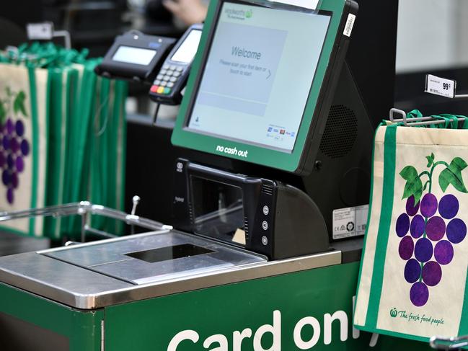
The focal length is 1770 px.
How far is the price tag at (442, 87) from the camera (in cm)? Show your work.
Edges: (425, 82), (455, 90)
True size ≈ 5.9 cm
Size in the image = √((455 - 425)² + (90 - 82)²) = 31 px
Distance from the camera = focal length × true size / size in the image = 1770 × 5.9 / 31 = 336.9 cm
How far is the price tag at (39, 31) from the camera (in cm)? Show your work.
Edges: (26, 30), (53, 30)
True size ≈ 6.7 cm
Size in the image = 53 - 26 = 27 px
Distance from the camera = focal length × true size / size in the image = 1770 × 6.7 / 27 = 439.2 cm
